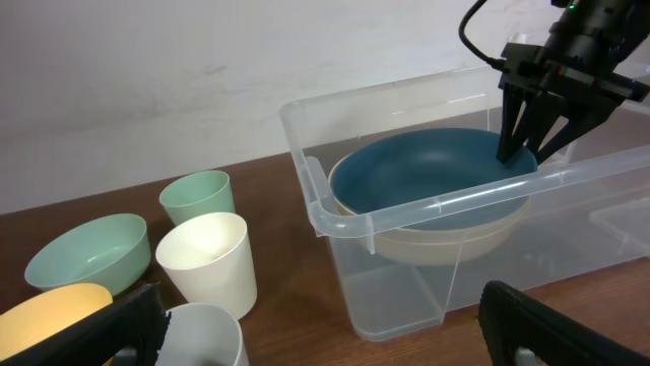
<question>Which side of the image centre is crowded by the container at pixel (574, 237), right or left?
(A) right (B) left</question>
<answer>(A) right</answer>
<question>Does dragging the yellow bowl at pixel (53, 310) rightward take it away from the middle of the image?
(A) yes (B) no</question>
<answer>(B) no</answer>
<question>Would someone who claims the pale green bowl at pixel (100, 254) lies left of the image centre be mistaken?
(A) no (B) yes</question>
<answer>(A) no</answer>
